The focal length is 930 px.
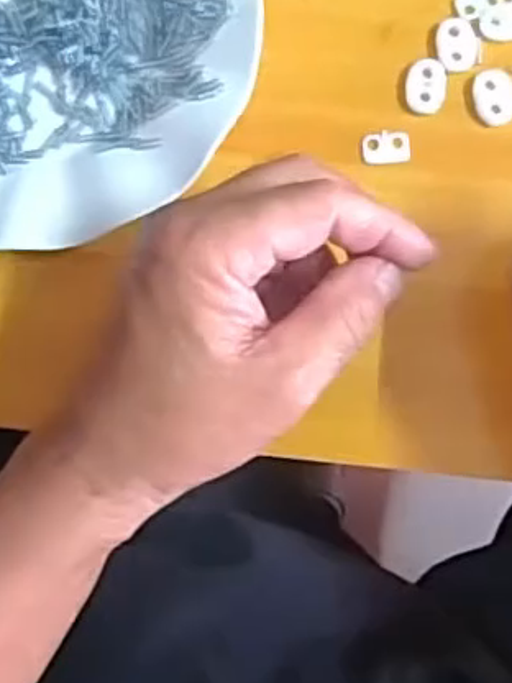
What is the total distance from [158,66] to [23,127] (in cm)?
6.2

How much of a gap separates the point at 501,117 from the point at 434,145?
0.095ft

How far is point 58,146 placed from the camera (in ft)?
1.263

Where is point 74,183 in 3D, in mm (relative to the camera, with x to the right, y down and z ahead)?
(-74, -65, 374)

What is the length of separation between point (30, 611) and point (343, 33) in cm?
25.8

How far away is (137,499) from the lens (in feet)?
0.968

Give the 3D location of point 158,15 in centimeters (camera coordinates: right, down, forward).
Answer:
(-4.1, -13.6, 38.0)

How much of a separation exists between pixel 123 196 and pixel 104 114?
0.142ft

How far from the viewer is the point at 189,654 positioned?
433 mm

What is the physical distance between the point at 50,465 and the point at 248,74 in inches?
6.80

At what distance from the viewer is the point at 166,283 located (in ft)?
0.912

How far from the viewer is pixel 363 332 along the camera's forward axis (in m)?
0.295

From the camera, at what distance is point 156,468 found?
0.290 m

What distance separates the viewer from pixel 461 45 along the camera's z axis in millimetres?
382

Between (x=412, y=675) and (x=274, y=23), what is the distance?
29.9 centimetres

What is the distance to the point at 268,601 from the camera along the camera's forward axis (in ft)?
1.467

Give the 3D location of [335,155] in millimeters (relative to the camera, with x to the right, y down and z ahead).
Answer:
(32, -77, 380)

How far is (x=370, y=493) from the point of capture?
0.857 metres
